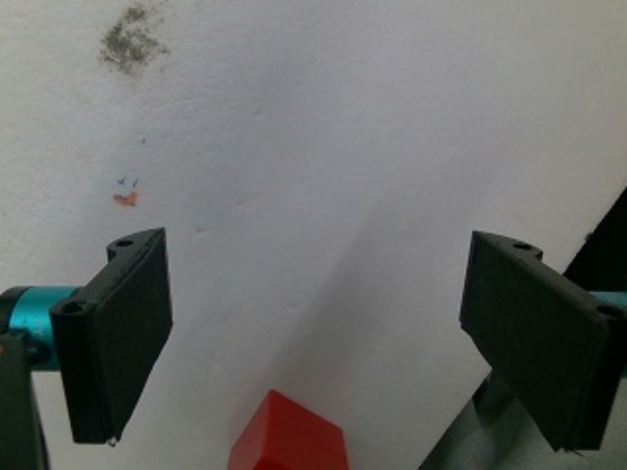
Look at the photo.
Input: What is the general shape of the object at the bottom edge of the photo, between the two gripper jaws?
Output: Block-like, with flat faces
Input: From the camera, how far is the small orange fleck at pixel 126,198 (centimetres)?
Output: approx. 14.5 cm
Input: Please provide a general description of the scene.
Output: Two black gripper jaws with teal fittings extend into view from the left and right above a pale, lightly textured surface. A red object is partly visible at the bottom edge, and a dark speckled smudge and a few small coloured marks appear on the surface toward the upper left. Darker areas lie beyond the surface on the right.
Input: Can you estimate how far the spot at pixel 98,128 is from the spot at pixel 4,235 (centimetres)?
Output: approx. 5.4 cm
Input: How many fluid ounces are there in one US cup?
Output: Eight fluid ounces
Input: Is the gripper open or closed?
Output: The gripper is open, with a wide gap between its two jaws.
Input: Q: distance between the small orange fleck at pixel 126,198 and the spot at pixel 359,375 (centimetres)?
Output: approx. 10.5 cm
